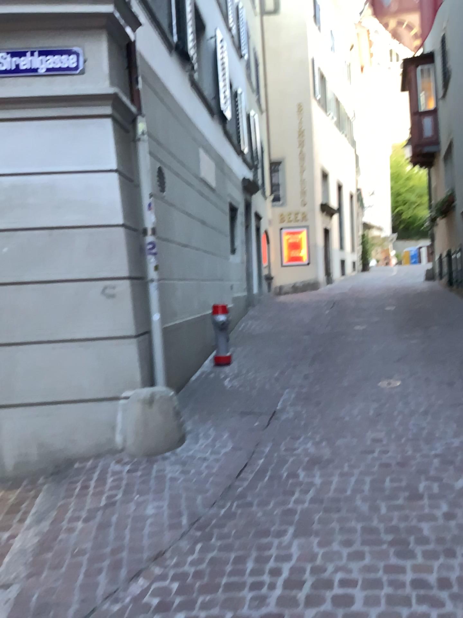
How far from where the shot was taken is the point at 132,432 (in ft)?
12.4

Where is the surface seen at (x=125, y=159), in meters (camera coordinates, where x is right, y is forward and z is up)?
(-0.84, 4.12, 1.14)

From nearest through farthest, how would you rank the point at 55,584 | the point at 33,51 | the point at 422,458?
the point at 55,584 < the point at 422,458 < the point at 33,51

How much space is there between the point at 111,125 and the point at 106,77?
1.24 feet

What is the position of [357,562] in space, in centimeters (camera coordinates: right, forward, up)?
(57, 233, -117)

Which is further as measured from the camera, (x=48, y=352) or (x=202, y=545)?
(x=48, y=352)

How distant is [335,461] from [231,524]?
38.2 inches

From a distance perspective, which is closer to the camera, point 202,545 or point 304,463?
point 202,545

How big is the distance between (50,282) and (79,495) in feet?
5.14

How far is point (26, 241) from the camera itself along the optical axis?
12.9 feet

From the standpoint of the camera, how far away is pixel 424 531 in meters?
2.51

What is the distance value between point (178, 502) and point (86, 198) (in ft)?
7.58

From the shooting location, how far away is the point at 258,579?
2316 millimetres

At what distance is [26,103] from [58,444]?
2568mm

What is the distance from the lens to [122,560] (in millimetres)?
2631

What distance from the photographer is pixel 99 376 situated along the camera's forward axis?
13.1 ft

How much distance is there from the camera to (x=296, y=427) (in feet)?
14.0

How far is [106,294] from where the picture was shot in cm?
399

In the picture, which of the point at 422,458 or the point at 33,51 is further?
the point at 33,51

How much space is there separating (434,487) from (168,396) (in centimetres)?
195

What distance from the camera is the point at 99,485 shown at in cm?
349

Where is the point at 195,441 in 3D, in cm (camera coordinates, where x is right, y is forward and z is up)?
(-28, 410, -110)

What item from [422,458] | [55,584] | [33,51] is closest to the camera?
[55,584]
